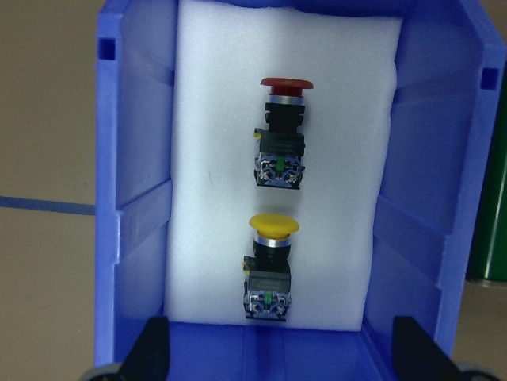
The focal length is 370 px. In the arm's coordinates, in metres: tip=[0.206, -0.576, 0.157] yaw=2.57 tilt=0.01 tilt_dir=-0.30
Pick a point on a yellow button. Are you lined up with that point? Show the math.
Yellow button: at (273, 226)
Where the gripper would land: (273, 248)
Offset right in the image ~ 0.000 m
Offset up in the image ~ 0.017 m
Image right, in the arm's axes = (cos(yaw), sin(yaw)) = (cos(2.57), sin(2.57)) = (-0.841, 0.541)
Image up, in the arm's axes = (-sin(yaw), cos(yaw)) = (-0.541, -0.841)
Move = offset right * image right + offset up * image up = 0.000 * (-0.841, 0.541) + 0.017 * (-0.541, -0.841) = (-0.009, -0.014) m
Goal = tip + move = (0.206, -0.576) + (-0.009, -0.014) = (0.197, -0.590) m
Length of the move = sqrt((-0.009)**2 + (-0.014)**2) = 0.017 m
Lined up (within 0.02 m)? 0.017 < 0.02, so yes
